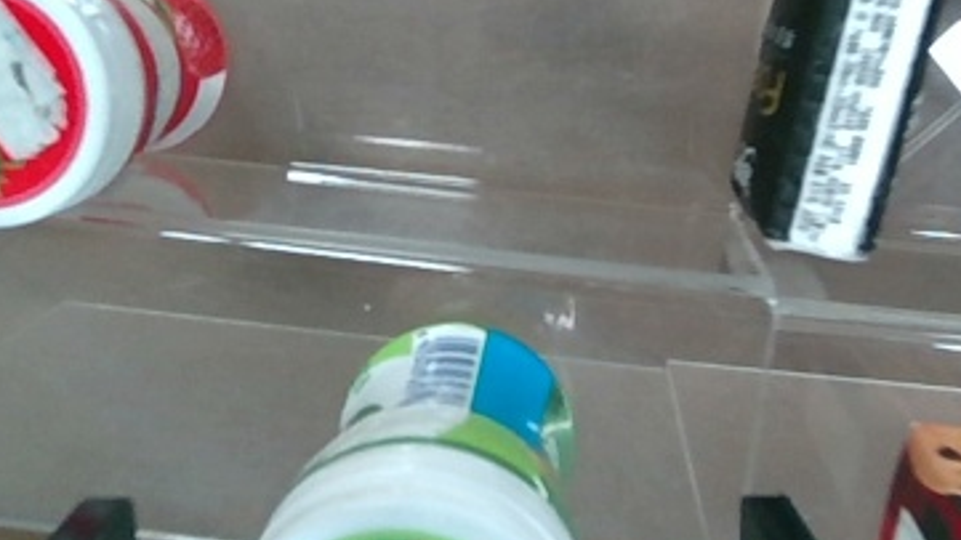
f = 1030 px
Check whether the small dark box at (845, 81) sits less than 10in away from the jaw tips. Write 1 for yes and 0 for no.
1
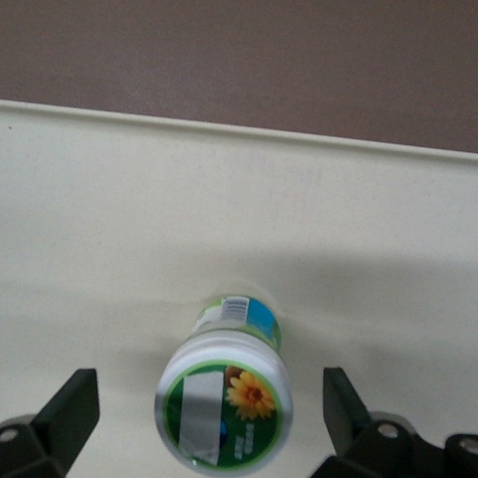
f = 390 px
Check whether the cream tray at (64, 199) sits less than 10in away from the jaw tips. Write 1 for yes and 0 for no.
1
